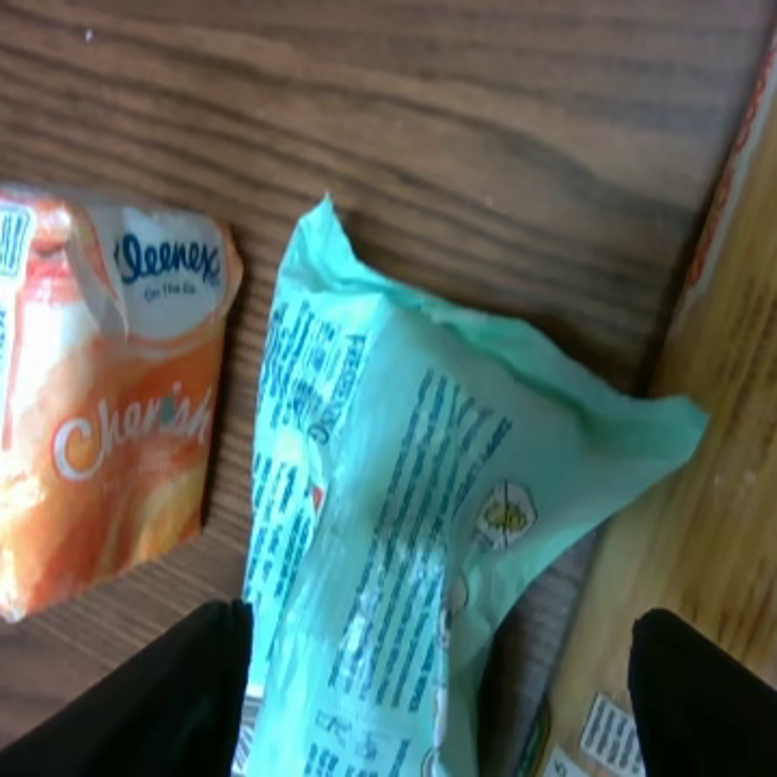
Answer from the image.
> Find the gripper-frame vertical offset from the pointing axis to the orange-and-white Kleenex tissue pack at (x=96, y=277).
up: 3.9 cm
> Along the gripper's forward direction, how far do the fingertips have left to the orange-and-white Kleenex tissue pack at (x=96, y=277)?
4.2 cm
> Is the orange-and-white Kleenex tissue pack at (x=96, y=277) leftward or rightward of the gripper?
left
